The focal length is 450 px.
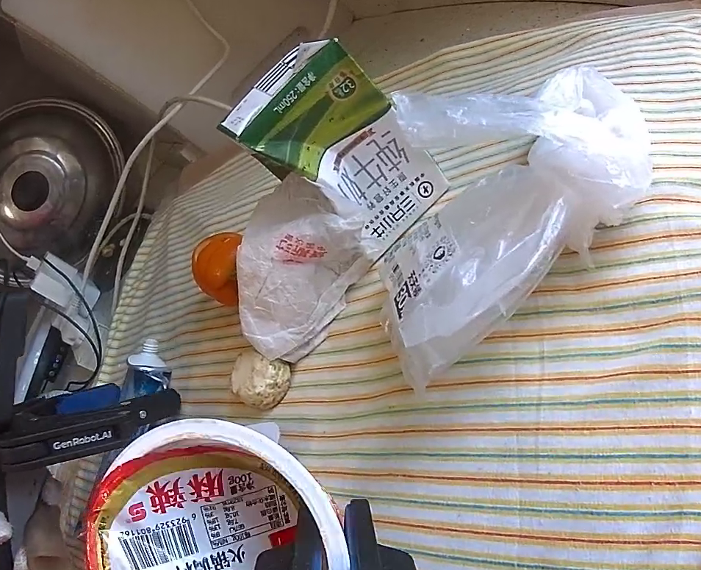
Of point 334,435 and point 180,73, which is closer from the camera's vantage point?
point 334,435

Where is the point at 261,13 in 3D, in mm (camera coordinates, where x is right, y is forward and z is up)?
(-101, 481, 343)

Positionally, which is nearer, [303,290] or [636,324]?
[636,324]

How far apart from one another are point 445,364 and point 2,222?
686 millimetres

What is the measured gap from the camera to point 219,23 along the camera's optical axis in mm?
459

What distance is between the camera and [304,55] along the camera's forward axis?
191 millimetres

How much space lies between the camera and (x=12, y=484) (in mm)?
180

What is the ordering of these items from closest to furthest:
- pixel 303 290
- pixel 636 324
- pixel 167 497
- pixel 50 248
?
pixel 167 497 < pixel 636 324 < pixel 303 290 < pixel 50 248

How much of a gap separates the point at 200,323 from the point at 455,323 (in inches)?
8.95

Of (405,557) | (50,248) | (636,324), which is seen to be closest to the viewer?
(405,557)

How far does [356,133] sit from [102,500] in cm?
18.4

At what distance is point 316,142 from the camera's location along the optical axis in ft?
0.663

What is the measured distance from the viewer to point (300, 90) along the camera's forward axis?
186mm

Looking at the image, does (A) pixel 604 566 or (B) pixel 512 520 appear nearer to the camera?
(A) pixel 604 566

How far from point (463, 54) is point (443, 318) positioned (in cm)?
25.4

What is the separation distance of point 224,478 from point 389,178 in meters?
0.166

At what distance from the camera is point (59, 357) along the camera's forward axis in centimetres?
51.8

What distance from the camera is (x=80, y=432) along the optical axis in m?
0.201

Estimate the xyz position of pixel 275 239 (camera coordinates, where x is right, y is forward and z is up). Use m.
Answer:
(-0.036, 0.217, 0.023)

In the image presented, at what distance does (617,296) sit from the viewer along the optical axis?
0.486 ft

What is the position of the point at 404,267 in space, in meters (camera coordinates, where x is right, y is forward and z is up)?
(0.023, 0.192, 0.008)

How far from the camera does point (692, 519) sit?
0.092 m

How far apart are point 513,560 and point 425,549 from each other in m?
0.034
